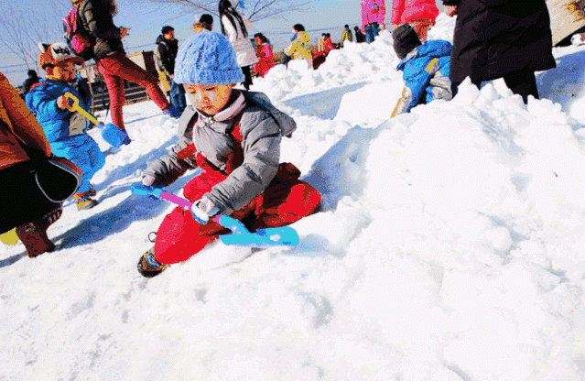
Say the depth of the knit hat with earflaps seen at (207, 60). (in cm) Use a full sentence.
Answer:
The z-distance from the camera to the knit hat with earflaps seen at (207, 60) is 115 centimeters.
Camera distance of the spot at pixel (272, 315)? (in cm) Use a full sentence.
Answer:
In camera coordinates, the spot at pixel (272, 315) has a depth of 91 centimeters.
Tell me how far into the scene the snow shovel toy seen at (232, 223) sits, measured from the camera. (in cm) Use a full sentence.
Answer:
The snow shovel toy seen at (232, 223) is at a depth of 111 centimeters.
